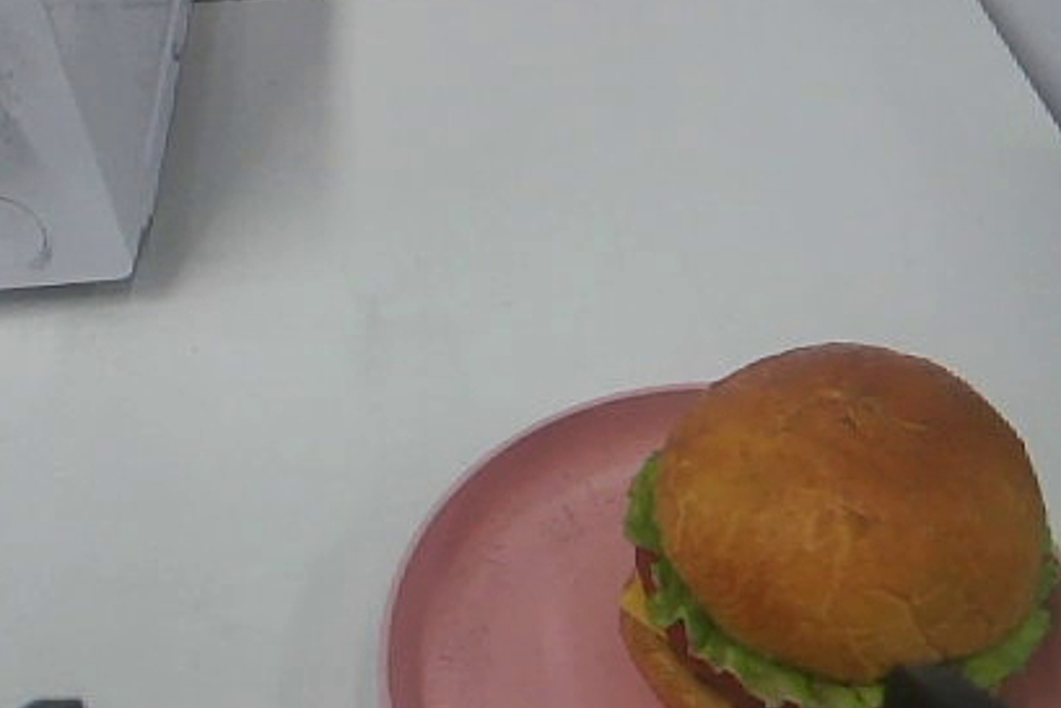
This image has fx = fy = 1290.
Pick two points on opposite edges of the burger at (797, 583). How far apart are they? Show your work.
Real size ≈ 12.0 cm
Opposite edges: (660, 695), (999, 418)
Size in the image = √((999 - 660)² + (695 - 418)²) = 438 px
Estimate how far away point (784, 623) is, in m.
0.328
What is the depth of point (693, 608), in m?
0.348
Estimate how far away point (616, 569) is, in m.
0.426
